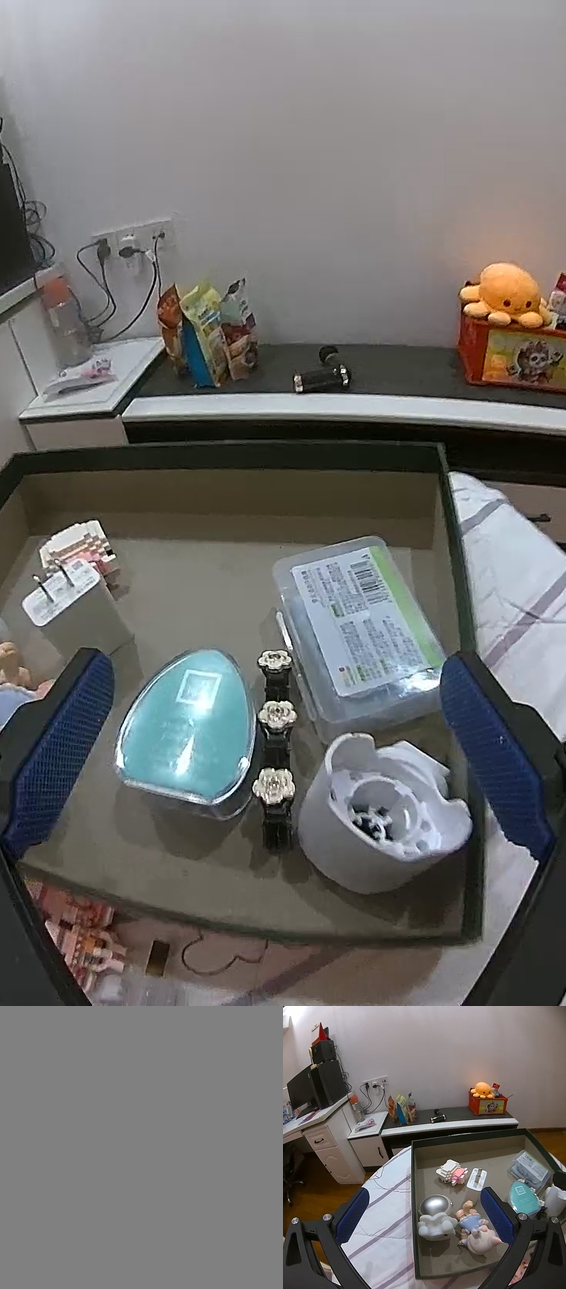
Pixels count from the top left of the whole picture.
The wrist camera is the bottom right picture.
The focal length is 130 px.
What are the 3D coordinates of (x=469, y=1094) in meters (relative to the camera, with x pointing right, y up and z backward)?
(0.425, 0.507, -1.151)

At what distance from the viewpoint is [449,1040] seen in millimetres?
858

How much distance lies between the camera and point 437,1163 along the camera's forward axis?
0.915ft

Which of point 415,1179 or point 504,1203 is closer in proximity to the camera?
point 504,1203

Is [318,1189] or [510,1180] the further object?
[318,1189]

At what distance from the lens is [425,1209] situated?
0.551ft

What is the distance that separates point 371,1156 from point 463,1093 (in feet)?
3.389

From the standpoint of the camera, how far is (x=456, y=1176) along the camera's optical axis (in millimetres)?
221

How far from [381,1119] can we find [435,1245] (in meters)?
1.109

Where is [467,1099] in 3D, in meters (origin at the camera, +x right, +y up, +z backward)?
(0.418, 0.469, -1.211)

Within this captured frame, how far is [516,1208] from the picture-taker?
0.147 m

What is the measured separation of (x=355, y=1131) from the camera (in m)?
1.035

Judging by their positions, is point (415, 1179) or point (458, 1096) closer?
point (415, 1179)

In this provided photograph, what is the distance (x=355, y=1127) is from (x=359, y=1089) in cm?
38.7

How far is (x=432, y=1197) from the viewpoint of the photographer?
180 millimetres

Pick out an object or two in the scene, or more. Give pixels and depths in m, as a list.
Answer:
- dark tray (413, 1180): 0.198 m

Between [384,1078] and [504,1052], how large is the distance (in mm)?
1182

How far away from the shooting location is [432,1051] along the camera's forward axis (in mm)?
926
